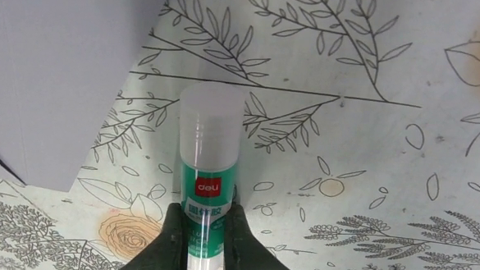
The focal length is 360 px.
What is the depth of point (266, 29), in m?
0.101
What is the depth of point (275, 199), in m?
0.143
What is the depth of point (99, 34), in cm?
10.8
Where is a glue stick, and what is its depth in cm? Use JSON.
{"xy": [212, 101], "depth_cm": 10.8}
